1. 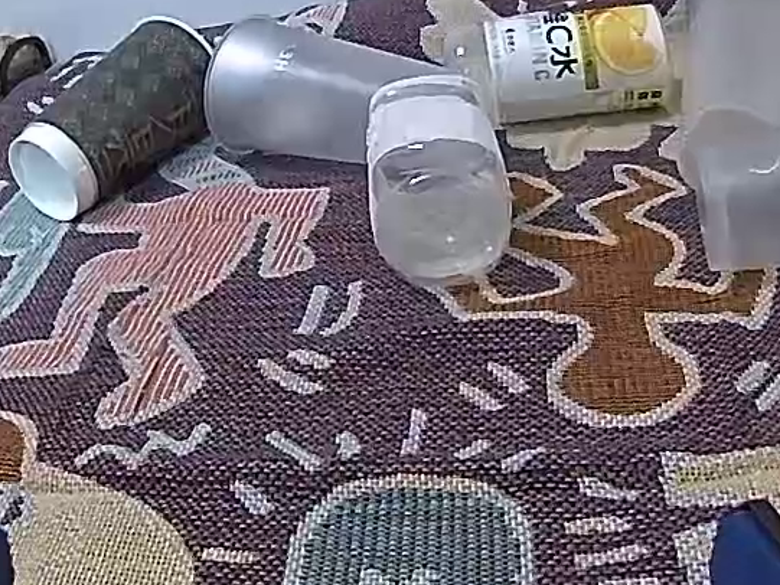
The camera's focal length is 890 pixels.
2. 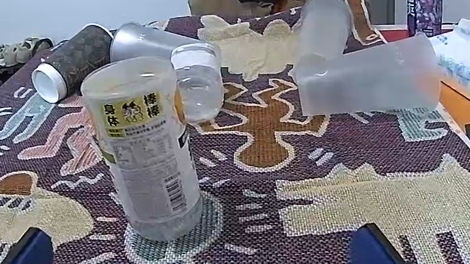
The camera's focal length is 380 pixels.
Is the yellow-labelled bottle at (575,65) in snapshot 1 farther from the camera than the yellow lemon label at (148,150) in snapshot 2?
Yes.

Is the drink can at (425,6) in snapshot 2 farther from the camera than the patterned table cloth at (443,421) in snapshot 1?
Yes.

